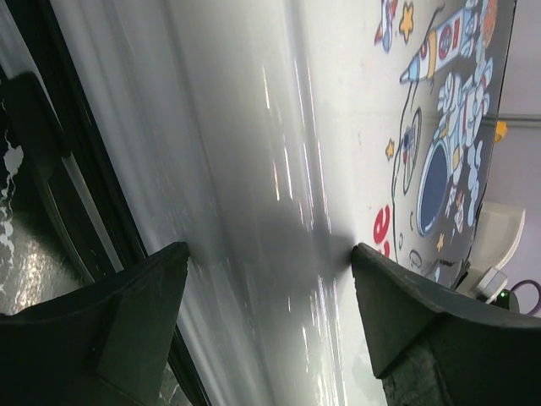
Question: At what distance from the camera does the point at [212, 263] appear in millimetres? Answer in JSON.
Answer: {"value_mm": 132}

Question: Now determine: the point at [310, 365] or the point at [256, 30], which is farther from the camera? Answer in JSON.
Answer: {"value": "point at [310, 365]"}

Question: Let me know the depth of the point at [257, 59]. Answer in millimetres. Answer in JSON.
Answer: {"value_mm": 100}

Question: I want to know how far the point at [513, 105] is from the camera. Answer in millimetres. Answer in JSON.
Answer: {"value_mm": 879}

Question: How distant is the point at [339, 224] from the point at [513, 105] in millimetres? Answer in JSON.
Answer: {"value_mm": 1006}

Question: In this image, is the point at [60, 67] over 99 millimeters away from the camera? Answer in JSON.
Answer: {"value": true}

Question: distance the point at [256, 30] and the point at [257, 59]
Answer in millimetres. Answer in JSON.
Answer: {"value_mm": 8}

